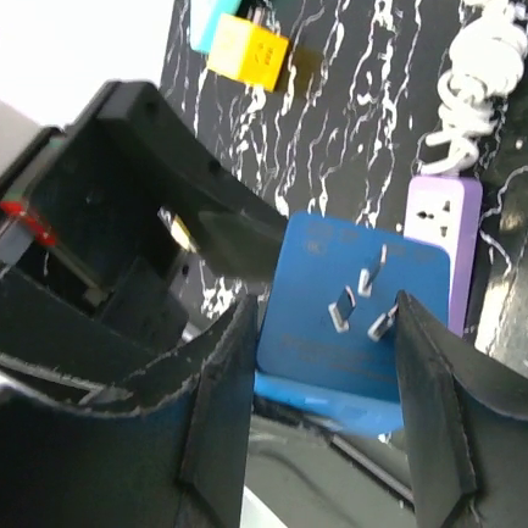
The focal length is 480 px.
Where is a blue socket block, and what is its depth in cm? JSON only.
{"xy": [332, 374], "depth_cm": 13.8}
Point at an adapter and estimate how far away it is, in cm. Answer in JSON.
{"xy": [443, 204], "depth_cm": 36.6}
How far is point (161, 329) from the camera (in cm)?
20.2
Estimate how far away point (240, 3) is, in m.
0.59
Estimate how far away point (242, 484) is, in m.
0.10
